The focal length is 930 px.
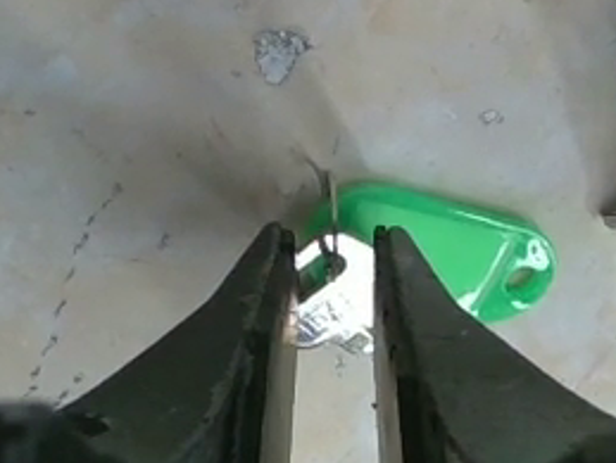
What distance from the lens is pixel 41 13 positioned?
0.427 ft

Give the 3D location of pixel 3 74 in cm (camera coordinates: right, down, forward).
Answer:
(-4.4, -2.3, 13.3)

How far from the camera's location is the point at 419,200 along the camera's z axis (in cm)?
15.8

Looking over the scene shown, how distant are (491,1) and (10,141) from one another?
7.8 cm

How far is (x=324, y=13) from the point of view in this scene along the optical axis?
0.14m

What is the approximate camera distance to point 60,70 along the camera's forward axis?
13.5cm

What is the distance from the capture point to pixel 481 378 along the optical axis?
0.09 meters

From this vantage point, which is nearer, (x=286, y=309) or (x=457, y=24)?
(x=286, y=309)

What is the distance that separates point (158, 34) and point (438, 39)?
0.04m

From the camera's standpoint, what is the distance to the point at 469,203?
163mm

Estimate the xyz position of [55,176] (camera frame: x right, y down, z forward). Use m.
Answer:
(-0.038, -0.009, 0.143)

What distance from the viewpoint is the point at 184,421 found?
0.08 meters

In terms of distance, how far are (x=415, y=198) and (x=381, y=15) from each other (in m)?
0.03

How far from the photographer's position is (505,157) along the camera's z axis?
16.1 centimetres

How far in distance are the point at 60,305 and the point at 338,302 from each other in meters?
0.05

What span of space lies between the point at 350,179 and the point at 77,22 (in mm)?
51

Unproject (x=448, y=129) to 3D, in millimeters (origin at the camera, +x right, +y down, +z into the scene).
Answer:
(24, -17, 155)

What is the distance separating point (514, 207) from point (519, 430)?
9.6 centimetres

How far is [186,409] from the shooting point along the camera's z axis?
82mm
